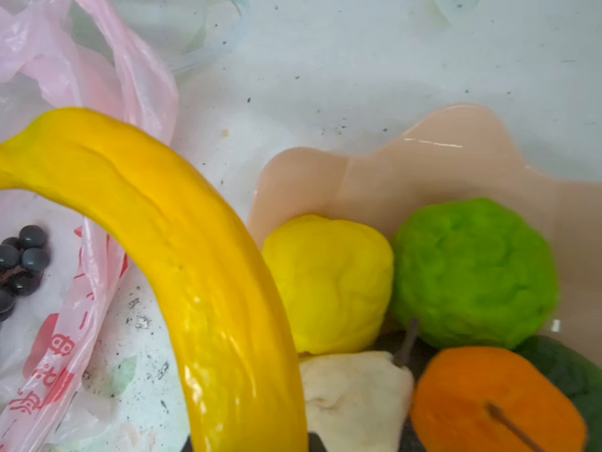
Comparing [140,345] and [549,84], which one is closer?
[140,345]

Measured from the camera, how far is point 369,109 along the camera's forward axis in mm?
273

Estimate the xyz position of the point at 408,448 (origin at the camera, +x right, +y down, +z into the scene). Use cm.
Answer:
(4.9, 9.7, 16.1)

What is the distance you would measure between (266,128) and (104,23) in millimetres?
124

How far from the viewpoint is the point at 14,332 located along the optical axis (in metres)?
0.238

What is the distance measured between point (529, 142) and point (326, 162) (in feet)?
0.489

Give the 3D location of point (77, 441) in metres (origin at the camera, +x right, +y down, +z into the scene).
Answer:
(-0.161, 0.144, 0.215)

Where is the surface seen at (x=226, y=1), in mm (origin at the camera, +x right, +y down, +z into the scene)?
(-68, -182, 310)

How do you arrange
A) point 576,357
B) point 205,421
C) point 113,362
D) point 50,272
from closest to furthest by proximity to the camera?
point 205,421 < point 576,357 < point 113,362 < point 50,272

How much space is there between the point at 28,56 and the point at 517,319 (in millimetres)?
297

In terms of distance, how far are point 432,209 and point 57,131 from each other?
164 millimetres

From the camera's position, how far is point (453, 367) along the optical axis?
13.9cm

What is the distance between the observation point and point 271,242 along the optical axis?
0.169 metres

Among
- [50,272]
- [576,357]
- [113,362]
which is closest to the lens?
[576,357]

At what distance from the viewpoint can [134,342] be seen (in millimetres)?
232

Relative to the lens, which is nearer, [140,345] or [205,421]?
[205,421]

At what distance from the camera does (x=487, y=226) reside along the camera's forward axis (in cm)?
17.0

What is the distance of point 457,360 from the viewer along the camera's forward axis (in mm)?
141

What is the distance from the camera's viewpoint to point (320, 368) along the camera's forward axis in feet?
0.497

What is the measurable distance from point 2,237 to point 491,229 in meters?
0.354

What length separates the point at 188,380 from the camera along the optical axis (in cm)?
7.2

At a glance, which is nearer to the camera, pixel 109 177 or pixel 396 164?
pixel 109 177

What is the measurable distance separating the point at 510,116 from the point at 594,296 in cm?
12.4
